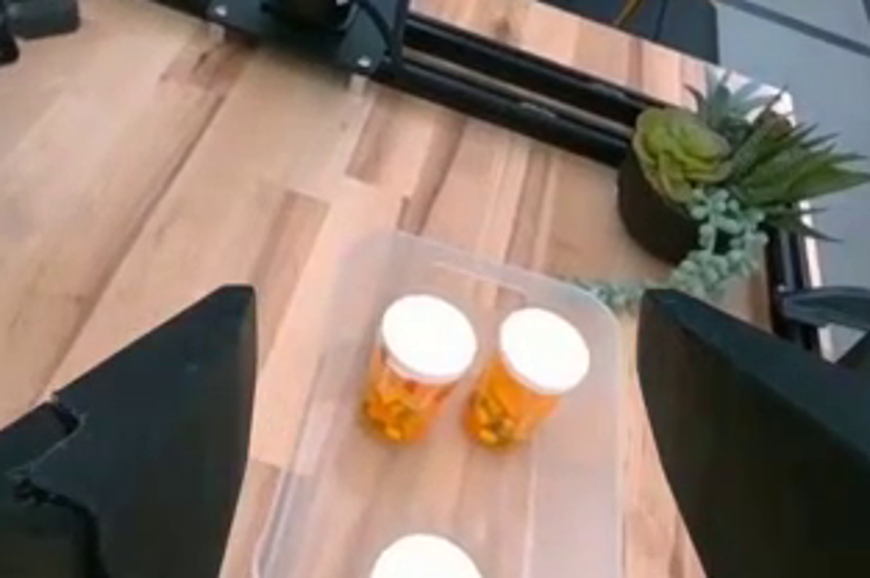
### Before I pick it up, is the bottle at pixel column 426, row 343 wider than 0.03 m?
yes

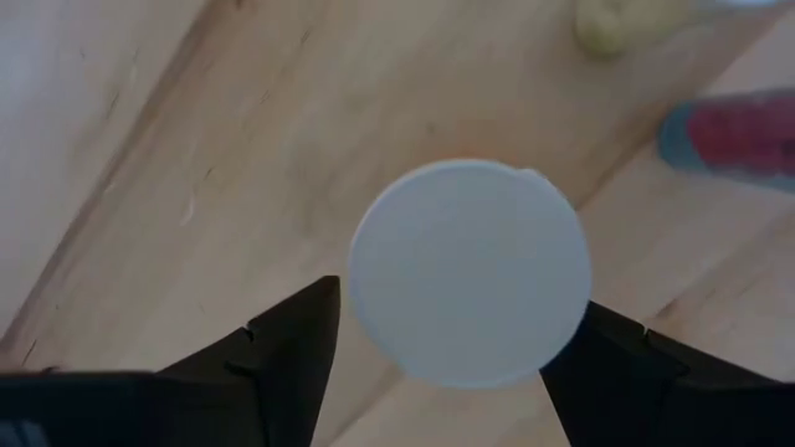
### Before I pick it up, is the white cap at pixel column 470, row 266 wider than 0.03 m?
yes

